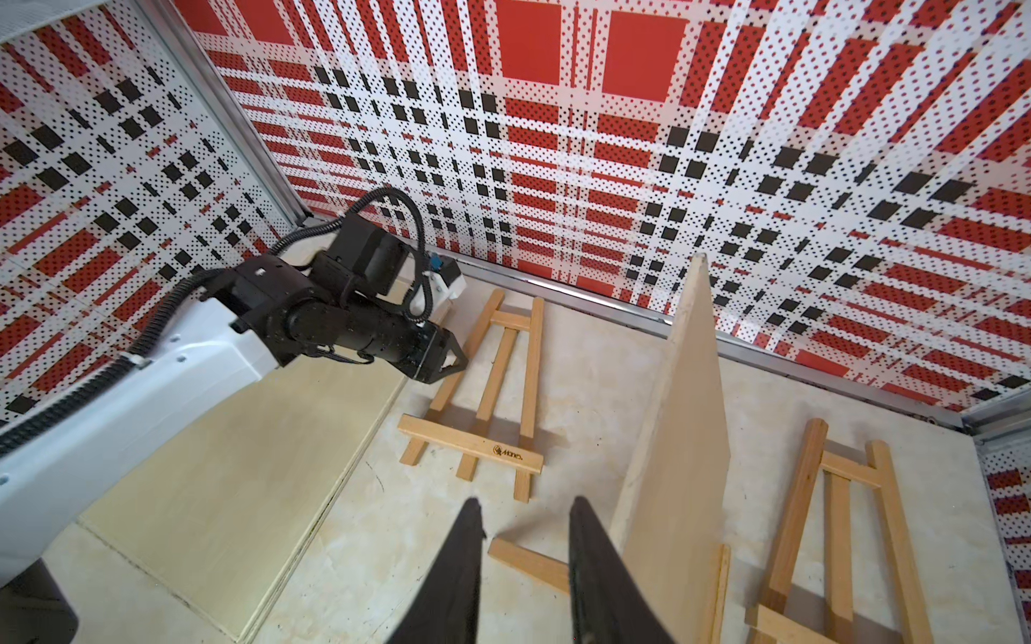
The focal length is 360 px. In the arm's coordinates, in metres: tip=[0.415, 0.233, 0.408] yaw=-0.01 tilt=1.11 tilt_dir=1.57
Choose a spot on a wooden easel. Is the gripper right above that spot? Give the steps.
Wooden easel: at (490, 402)
Going straight down, the gripper lands at: (526, 589)
Error right in the image ≈ -0.050 m
Error up in the image ≈ 0.203 m
Image right, in the arm's axes = (cos(yaw), sin(yaw)) = (cos(-0.01), sin(-0.01)) = (1.000, -0.010)
Image up, in the arm's axes = (-sin(yaw), cos(yaw)) = (0.010, 1.000)
Move = error right × image right + error up × image up = -0.050 × (1.000, -0.010) + 0.203 × (0.010, 1.000) = (-0.048, 0.204) m
Goal = tip + move = (0.415, 0.233) + (-0.048, 0.204) = (0.367, 0.437) m
Distance to move = √((-0.048)² + 0.204²) = 0.210 m
Lined up (within 0.02 m)? 0.210 ≥ 0.02, so no
